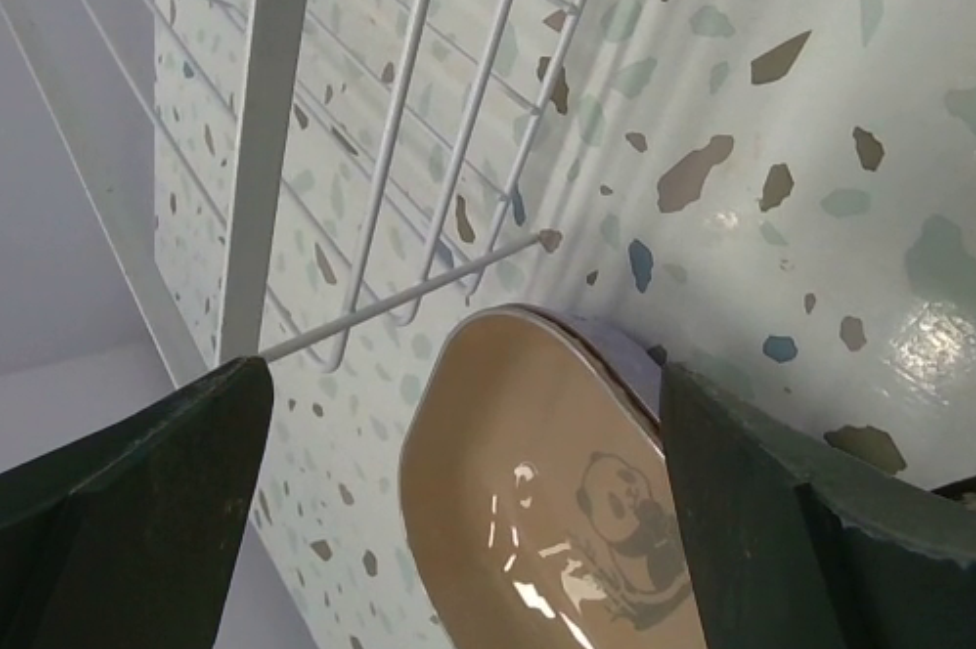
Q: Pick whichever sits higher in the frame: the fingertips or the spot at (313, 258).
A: the spot at (313, 258)
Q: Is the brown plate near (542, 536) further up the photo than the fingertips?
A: no
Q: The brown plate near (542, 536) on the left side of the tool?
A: no
